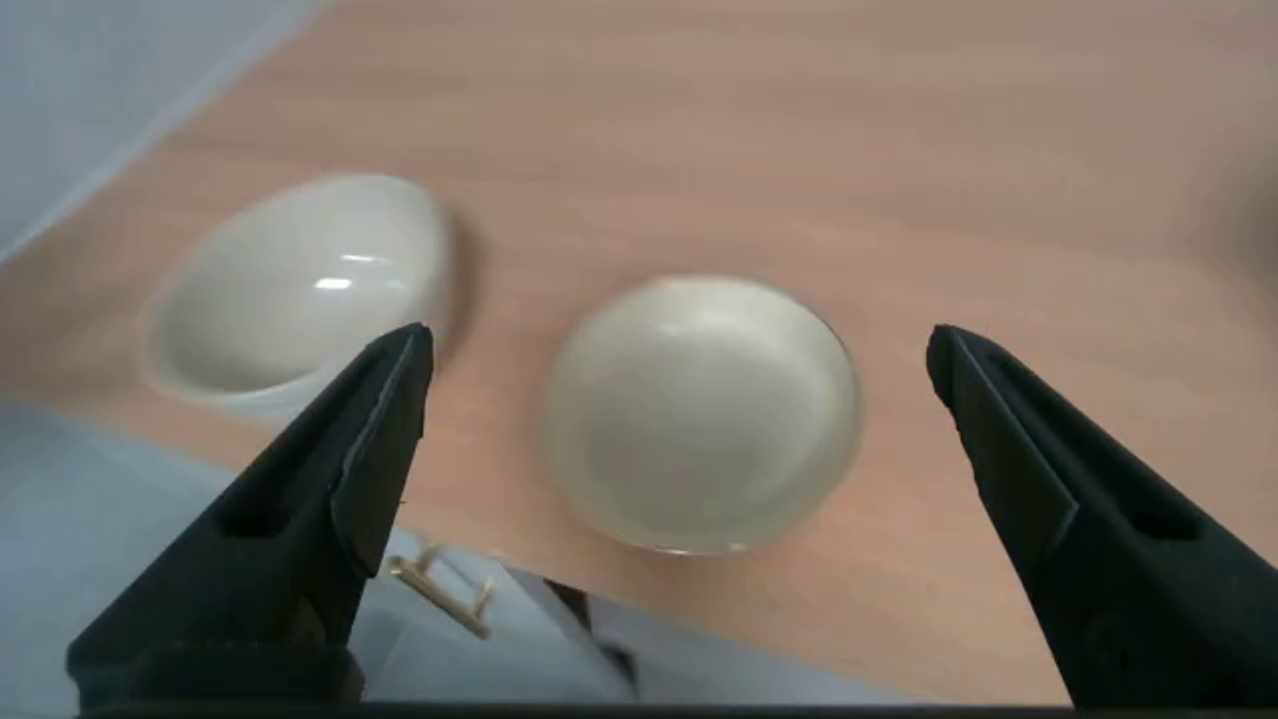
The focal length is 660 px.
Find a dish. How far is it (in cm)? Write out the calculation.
Position in the image: (699, 410)
Edges: (544, 415), (859, 415)
Span in the image = 859 - 544 = 315 px
True span ≈ 14.1 cm
Distance = focal length · true span / span in the image = 660 · 14.1 / 315 = 29.5 cm
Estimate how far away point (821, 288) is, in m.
0.34
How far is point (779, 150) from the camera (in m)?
0.41
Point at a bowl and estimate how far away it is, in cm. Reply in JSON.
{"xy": [300, 282], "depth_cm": 37.4}
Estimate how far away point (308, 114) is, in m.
0.56
